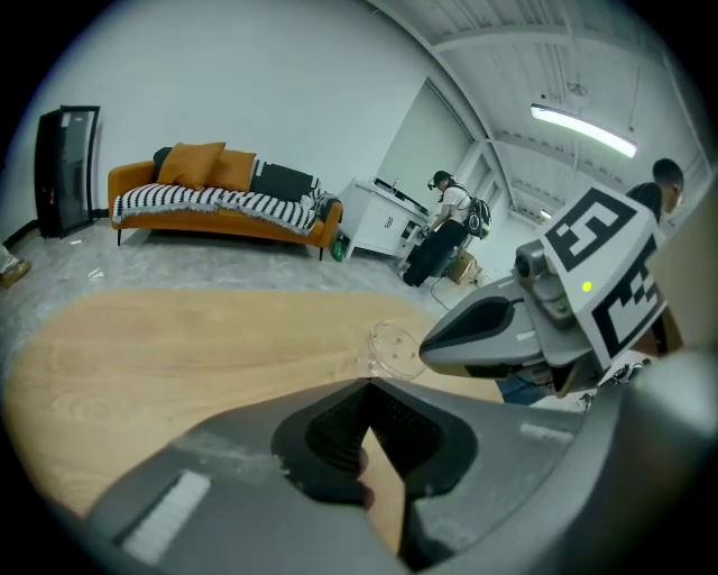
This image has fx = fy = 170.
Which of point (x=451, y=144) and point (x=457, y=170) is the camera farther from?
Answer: Point (x=457, y=170) is deeper.
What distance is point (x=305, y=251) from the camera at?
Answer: Its depth is about 1.5 m.
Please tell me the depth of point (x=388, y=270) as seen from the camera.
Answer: The depth is 1.9 m.
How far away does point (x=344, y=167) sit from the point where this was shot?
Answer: 1.5 m, roughly.
